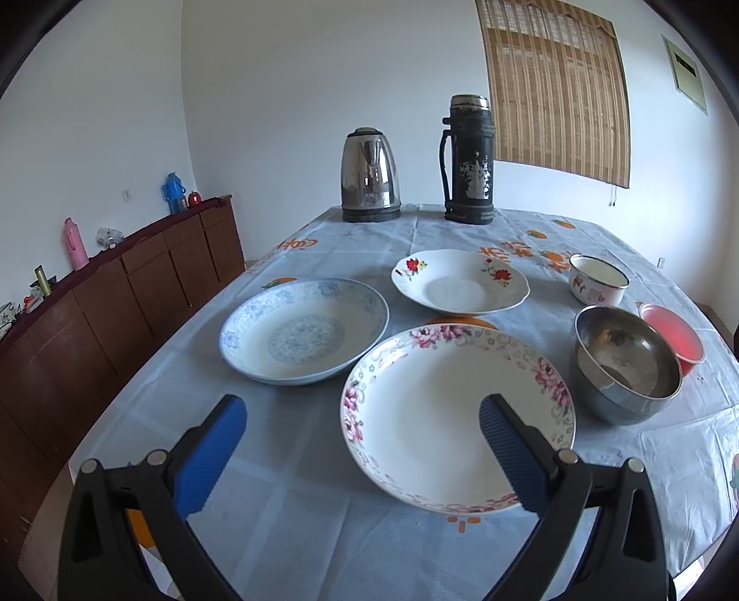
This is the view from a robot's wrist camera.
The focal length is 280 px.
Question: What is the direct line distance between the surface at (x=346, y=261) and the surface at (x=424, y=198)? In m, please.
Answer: 1.609

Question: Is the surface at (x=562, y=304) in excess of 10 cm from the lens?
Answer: Yes.

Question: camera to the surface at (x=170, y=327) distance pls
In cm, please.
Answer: 174.4

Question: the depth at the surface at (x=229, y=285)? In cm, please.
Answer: 44.5

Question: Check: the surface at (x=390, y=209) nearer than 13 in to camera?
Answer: No.

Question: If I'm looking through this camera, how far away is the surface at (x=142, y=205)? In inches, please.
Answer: 66.8

